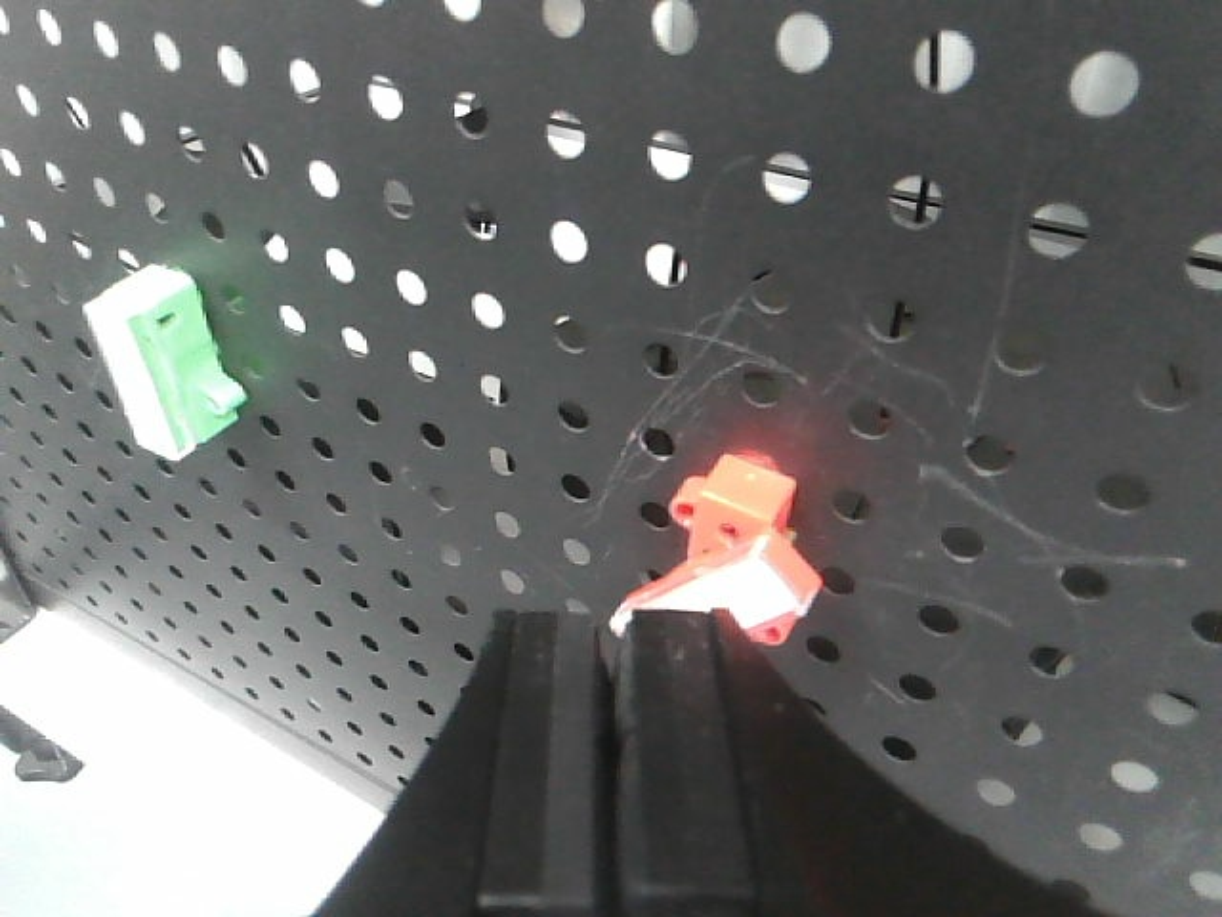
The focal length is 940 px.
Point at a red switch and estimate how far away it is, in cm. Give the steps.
Pixel: (745, 568)
Edge pixels: (688, 543), (809, 605)
Size in the image = sqrt((809 - 688)^2 + (605 - 543)^2) = 136 px
Real size ≈ 2.2 cm
Distance = focal length * real size / size in the image = 940 * 2.2 / 136 = 15.2 cm
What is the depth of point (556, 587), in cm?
19.9
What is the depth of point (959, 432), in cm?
13.7
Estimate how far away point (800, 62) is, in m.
0.121
